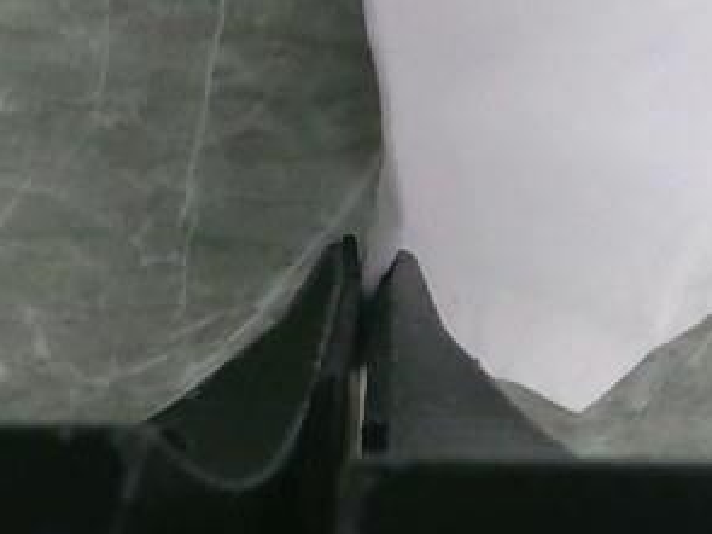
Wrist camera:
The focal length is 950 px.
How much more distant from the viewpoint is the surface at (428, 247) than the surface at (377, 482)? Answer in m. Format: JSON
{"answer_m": 0.213}
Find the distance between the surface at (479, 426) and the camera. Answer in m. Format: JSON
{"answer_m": 0.082}
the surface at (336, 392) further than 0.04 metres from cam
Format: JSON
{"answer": true}
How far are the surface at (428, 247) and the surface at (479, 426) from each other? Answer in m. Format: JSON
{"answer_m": 0.167}
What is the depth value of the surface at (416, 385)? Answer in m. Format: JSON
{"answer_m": 0.092}
